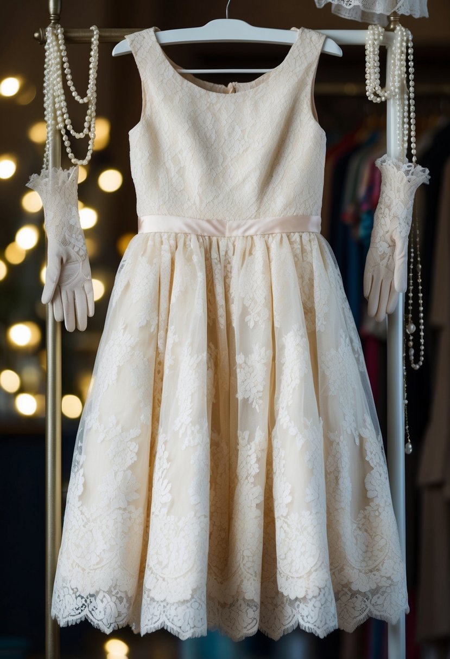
Query: Find the distance between the pearl necklace @ (401,136) and the camera. (Unit: feet)
Result: Roughly 6.1 feet
Query: What depth would a depth sensor at the camera report for the hanging garment @ (227,386) in feet?
Result: Roughly 5.8 feet
Query: Judge whether the white lace glove @ (391,234) lies more than 3 feet away from the camera.
Result: Yes
Query: If I'm looking through this camera, how far away is the spot at (161,301) in feet?
Result: Roughly 5.7 feet
